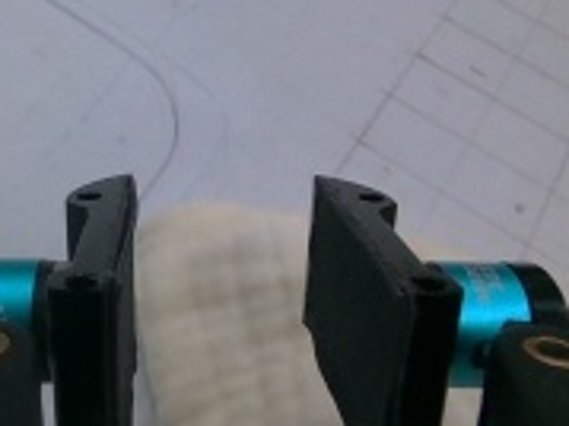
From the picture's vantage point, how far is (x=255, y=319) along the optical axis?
0.450ft

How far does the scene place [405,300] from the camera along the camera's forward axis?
0.257 ft

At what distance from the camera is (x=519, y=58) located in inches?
8.52

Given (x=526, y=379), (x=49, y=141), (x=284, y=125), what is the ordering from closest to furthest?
(x=526, y=379)
(x=49, y=141)
(x=284, y=125)

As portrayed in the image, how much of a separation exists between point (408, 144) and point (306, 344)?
7.2 centimetres

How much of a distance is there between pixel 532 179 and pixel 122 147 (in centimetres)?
10.7

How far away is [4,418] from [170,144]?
115 mm

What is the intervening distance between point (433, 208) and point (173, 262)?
0.233 feet

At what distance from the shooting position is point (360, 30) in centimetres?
20.5

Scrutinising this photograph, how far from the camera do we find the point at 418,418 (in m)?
0.081

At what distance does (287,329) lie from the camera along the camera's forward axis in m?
0.138

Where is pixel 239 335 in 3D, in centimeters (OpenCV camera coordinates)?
(-0.9, 2.3, 13.4)

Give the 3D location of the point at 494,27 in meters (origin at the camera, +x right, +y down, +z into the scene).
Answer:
(0.061, -0.056, 0.221)

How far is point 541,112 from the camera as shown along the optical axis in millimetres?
207

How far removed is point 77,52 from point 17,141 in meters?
0.032

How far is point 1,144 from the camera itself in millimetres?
154

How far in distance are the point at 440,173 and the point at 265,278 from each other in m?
0.065

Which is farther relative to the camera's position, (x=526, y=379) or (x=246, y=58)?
(x=246, y=58)

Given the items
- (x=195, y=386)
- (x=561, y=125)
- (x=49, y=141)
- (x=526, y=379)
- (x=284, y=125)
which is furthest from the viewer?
(x=561, y=125)

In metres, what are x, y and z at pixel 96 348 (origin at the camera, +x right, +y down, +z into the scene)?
(-0.021, 0.015, 0.073)

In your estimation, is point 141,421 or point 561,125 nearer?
point 141,421

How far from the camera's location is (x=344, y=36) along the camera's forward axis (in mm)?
202
